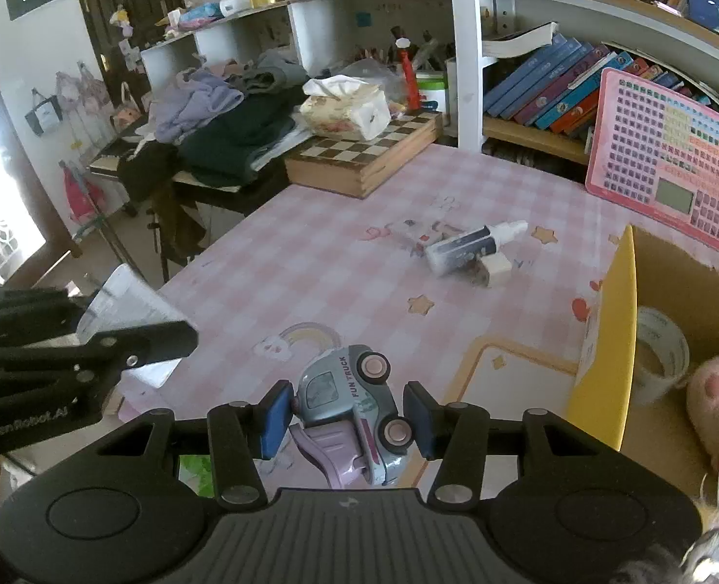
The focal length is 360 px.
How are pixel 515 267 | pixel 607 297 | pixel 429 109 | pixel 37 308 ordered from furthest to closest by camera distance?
pixel 429 109 > pixel 515 267 > pixel 607 297 > pixel 37 308

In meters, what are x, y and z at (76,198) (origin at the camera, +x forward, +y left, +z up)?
(1.807, 1.865, 0.641)

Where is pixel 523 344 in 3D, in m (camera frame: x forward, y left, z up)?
(0.309, -0.152, -0.048)

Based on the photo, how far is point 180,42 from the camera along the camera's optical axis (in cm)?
101.3

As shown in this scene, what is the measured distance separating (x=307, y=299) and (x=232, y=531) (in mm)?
337

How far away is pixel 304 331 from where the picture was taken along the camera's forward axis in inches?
13.72

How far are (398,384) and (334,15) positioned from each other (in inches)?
35.23

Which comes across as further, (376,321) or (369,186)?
(369,186)

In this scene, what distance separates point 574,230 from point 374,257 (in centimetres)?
27.2

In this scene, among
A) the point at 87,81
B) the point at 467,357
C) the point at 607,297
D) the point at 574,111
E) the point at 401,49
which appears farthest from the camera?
the point at 87,81

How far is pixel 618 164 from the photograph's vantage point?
432 mm

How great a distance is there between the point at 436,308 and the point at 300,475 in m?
0.20

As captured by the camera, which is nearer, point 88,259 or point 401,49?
point 401,49

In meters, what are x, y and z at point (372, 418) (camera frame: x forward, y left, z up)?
(0.122, -0.005, -0.044)

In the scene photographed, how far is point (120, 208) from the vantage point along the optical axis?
6.928ft

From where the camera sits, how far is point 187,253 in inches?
29.46

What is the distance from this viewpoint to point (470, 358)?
308 millimetres

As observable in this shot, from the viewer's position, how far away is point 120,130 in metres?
1.66

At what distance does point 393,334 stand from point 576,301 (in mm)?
201

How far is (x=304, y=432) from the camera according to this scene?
121 mm

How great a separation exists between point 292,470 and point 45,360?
205 mm

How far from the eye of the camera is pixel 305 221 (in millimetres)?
482

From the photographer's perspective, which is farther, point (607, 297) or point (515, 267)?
point (515, 267)
